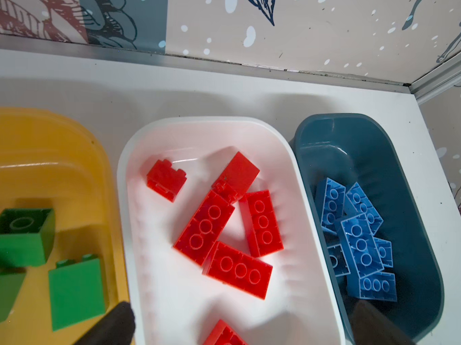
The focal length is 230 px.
To centre the green square brick at (18,240) by trimming the frame, which side should I trim, left or right?
Answer:
right
Counting pixel columns from the left edge, does the green square brick at (18,240) come after the middle column?
Answer:
no
If x were measured leftward from the right edge, which of the mustard yellow plastic tub at (0,158) and the image centre would have the higher x, the centre or the object?
Answer:
the object
